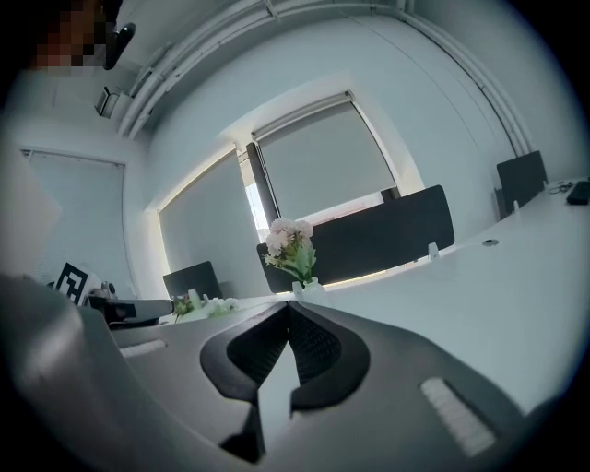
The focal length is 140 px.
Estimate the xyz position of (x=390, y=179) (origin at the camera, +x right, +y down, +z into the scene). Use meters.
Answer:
(0.523, -0.288, 0.632)

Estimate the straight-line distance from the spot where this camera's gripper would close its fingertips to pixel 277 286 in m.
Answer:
0.51

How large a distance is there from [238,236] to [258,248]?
0.34 metres

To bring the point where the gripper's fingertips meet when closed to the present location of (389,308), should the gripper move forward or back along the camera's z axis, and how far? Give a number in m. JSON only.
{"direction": "forward", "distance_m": 0.169}

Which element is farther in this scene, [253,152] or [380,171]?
[253,152]

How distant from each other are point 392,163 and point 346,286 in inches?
26.38

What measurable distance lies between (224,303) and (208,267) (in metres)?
0.40

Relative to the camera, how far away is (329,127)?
69.8 cm

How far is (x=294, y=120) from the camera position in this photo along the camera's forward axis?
73.8 cm

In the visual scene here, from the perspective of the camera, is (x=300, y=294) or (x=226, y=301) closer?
(x=226, y=301)

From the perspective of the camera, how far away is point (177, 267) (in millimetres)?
1123

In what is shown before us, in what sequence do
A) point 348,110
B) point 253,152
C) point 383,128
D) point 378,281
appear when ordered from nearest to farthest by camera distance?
point 378,281 → point 383,128 → point 348,110 → point 253,152

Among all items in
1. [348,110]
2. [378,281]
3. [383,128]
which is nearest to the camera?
[378,281]

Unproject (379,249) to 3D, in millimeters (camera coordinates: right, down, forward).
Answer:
(306, 58, 445)

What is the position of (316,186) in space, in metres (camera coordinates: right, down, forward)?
(0.132, -0.258, 0.748)

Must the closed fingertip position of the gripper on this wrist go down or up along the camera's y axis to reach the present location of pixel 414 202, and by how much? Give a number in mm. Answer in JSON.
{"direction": "up", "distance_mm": 160}

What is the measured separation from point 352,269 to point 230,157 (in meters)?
1.01

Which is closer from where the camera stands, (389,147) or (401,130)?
(401,130)

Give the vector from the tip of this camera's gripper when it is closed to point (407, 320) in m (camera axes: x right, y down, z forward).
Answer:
(0.245, 0.129, 0.106)

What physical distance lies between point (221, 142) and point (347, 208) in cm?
92.1

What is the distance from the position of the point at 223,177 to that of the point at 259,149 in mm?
312

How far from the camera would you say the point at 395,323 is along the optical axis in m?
0.22

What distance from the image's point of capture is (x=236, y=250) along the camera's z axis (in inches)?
34.17

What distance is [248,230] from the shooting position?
2.734ft

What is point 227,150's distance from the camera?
854 millimetres

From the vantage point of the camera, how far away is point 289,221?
13.39 inches

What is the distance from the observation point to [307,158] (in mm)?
751
